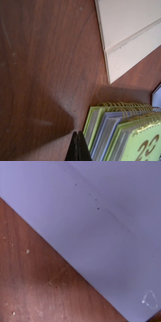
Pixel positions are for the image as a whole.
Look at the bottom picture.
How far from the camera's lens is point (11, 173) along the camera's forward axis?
11.9 cm

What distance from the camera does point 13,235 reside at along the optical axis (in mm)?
128

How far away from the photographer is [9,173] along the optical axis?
119 mm

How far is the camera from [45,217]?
0.409ft

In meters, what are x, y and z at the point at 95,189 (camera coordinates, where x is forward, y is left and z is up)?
(0.123, -0.007, 0.025)

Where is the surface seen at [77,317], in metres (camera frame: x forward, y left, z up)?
(0.135, 0.003, -0.044)

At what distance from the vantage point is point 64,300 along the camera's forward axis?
0.437 feet

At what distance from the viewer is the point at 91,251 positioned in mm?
128

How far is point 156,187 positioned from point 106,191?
0.024m

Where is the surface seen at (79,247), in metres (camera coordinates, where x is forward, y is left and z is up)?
(0.128, 0.001, -0.003)

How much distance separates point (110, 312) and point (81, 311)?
0.017m

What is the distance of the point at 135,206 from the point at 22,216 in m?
0.062

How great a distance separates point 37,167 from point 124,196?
0.048 metres

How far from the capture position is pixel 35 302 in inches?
5.28

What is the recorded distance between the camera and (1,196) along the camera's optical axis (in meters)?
0.123

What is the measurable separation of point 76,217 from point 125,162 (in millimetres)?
35

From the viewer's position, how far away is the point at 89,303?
13.3 centimetres
